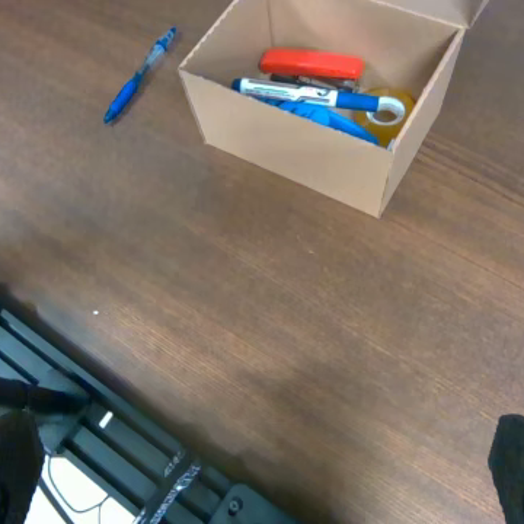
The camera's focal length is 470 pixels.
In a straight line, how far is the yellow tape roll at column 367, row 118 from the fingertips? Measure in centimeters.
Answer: 40.6 centimeters
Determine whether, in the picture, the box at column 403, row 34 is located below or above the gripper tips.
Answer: Above
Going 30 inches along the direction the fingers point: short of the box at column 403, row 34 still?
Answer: Nope
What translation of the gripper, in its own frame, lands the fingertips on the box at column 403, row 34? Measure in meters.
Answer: Right 0.114 meters; up 0.080 meters; forward 0.378 meters
